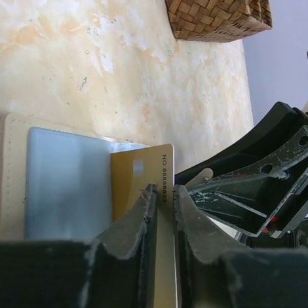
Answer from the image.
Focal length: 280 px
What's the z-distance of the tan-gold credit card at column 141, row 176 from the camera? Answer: around 15.8 centimetres
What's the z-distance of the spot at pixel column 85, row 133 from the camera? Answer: around 17.0 centimetres
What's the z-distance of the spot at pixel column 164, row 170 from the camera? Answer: around 14.6 centimetres
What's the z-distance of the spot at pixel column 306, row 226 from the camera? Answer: around 43.1 centimetres
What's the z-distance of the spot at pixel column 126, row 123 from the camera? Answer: around 20.9 centimetres
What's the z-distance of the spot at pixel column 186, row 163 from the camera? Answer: around 29.8 centimetres
